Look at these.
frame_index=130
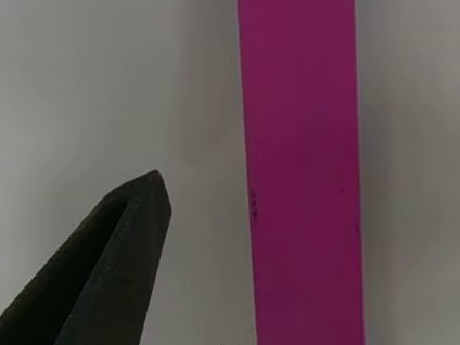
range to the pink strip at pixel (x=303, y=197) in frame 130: 0.12 metres
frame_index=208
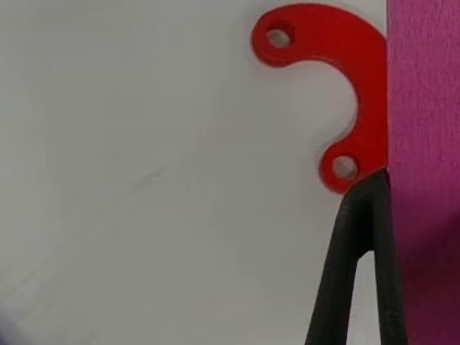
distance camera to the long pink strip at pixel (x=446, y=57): 0.11 metres
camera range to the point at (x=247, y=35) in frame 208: 0.25 metres
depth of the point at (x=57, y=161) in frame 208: 0.25 metres
